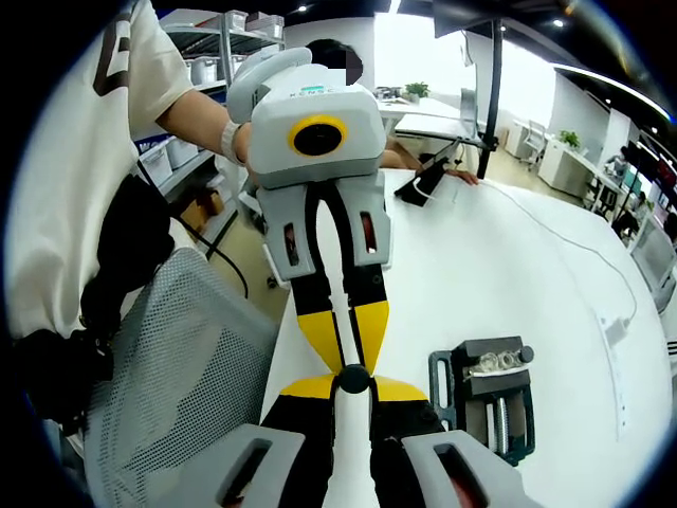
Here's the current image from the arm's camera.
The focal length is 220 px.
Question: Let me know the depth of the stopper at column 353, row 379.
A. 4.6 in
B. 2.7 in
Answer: A

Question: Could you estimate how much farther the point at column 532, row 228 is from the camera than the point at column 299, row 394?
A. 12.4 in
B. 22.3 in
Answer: A

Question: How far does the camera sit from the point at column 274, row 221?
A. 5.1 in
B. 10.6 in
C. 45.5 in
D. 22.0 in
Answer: A

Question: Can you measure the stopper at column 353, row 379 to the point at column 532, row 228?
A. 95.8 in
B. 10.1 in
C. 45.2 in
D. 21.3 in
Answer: D

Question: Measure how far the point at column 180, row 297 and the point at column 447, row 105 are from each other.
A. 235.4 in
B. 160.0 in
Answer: B

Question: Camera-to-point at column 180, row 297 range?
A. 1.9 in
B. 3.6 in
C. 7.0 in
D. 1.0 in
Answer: C

